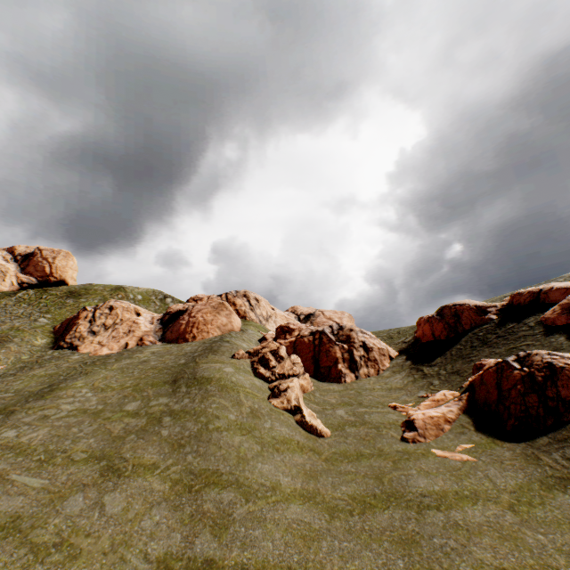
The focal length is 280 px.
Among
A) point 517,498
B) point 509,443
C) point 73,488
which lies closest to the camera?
point 517,498

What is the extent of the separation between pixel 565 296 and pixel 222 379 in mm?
25477

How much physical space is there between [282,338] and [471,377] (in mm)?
17756

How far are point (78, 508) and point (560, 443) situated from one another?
1870 centimetres

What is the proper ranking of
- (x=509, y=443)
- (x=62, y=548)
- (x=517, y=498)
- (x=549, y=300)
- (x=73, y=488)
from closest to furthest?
(x=62, y=548)
(x=517, y=498)
(x=73, y=488)
(x=509, y=443)
(x=549, y=300)

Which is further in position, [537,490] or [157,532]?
[537,490]

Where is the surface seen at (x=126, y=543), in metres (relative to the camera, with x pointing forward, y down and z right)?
(8.93, 8.11, -4.95)

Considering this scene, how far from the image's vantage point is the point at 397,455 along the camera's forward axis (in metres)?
13.4

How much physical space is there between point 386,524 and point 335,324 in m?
21.5

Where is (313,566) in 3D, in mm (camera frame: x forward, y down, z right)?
(8211, 8121, 808)

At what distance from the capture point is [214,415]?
15.4m

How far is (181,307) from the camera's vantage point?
3778 centimetres

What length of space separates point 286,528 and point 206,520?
277 centimetres

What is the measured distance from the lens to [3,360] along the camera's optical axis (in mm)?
27922

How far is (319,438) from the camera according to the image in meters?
15.5

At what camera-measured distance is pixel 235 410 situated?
16.1m

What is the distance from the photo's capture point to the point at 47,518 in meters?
9.52

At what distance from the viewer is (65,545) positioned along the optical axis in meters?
8.73

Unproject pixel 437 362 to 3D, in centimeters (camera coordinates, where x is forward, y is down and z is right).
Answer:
(2405, 658, 1289)

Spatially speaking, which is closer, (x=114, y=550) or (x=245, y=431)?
(x=114, y=550)

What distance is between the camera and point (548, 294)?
73.2 ft

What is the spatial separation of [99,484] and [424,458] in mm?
13693

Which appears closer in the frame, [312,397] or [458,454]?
[458,454]
